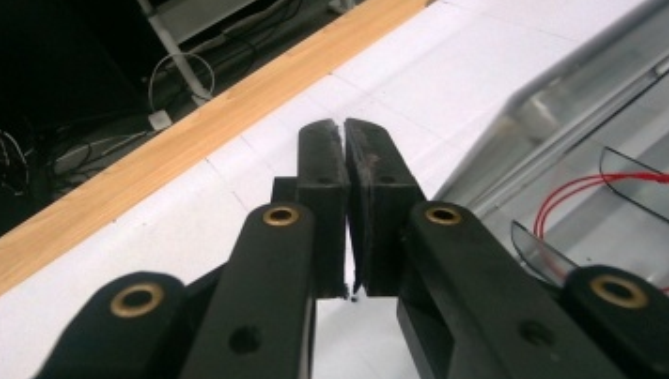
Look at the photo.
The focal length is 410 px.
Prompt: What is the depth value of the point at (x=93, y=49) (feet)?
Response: The depth is 4.3 feet.

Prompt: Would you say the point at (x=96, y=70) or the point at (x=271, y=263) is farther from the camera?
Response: I'd go with the point at (x=96, y=70).

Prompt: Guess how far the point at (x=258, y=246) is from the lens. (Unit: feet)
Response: About 0.2 feet.

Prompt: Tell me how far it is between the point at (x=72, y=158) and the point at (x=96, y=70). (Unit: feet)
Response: They're about 1.5 feet apart.

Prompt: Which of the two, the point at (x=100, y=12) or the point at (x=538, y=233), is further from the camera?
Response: The point at (x=100, y=12) is the more distant one.

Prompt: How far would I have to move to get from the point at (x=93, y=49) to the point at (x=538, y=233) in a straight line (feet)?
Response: Estimated: 5.0 feet.

